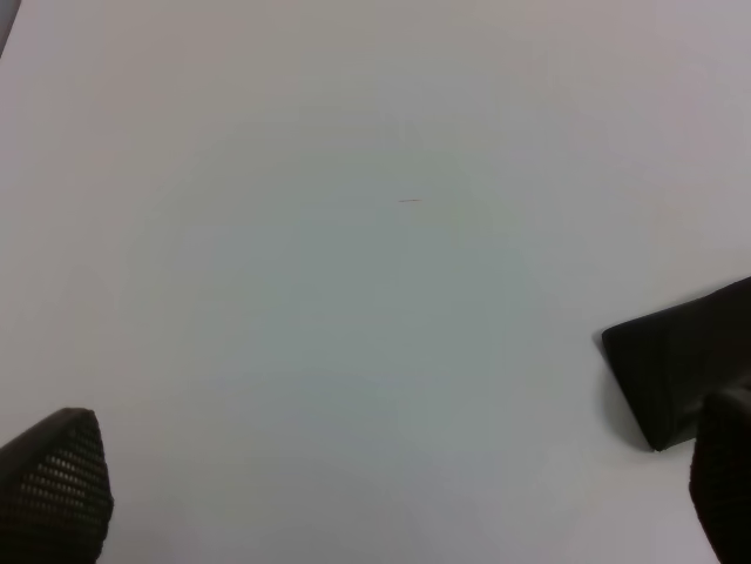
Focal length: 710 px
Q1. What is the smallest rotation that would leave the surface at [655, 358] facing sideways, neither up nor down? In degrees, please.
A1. 64 deg

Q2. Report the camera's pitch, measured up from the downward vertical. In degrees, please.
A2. 33 deg

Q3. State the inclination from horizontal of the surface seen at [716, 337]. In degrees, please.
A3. 7 deg

